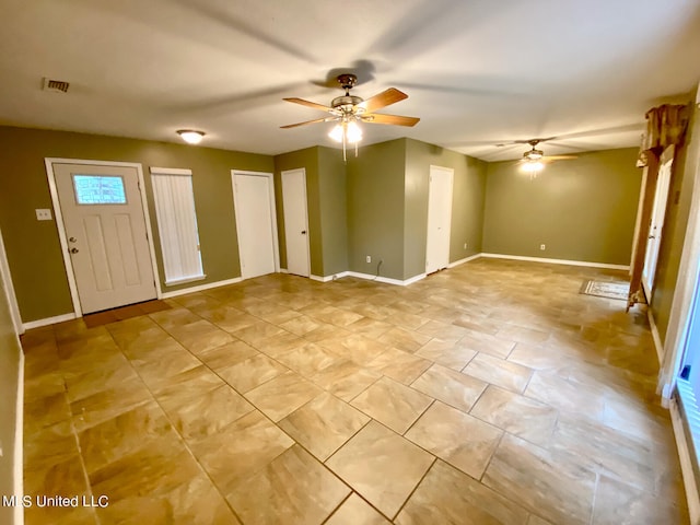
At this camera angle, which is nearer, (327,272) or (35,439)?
(35,439)

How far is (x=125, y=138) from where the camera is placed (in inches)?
157

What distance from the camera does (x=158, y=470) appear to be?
1582 millimetres

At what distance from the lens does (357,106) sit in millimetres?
2512

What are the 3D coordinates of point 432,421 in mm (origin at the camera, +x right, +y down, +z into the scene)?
(541, 1043, 1883)

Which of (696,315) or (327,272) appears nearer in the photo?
(696,315)

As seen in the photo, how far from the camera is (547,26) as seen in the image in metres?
1.71

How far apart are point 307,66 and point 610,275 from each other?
6.34 meters

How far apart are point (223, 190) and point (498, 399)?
16.2ft

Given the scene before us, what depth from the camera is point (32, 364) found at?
2676 mm

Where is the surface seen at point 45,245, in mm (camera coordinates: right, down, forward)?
(-3770, -210, 3555)

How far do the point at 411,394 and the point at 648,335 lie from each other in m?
2.78

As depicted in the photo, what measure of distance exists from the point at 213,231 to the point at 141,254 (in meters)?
1.10

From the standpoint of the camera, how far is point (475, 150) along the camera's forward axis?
558 centimetres

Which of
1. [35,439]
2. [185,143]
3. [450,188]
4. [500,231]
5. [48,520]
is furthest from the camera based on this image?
[500,231]

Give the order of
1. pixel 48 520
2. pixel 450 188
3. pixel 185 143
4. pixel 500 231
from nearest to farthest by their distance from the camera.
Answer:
pixel 48 520, pixel 185 143, pixel 450 188, pixel 500 231

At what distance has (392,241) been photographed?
16.1 ft

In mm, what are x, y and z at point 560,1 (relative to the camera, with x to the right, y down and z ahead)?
(1099, -1361, 1499)

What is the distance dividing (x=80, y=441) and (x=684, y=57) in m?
4.81

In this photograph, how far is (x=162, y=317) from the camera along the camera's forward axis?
12.2 feet

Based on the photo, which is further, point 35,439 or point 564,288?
point 564,288

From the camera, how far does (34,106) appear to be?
271cm

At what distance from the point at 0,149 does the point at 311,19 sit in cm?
402
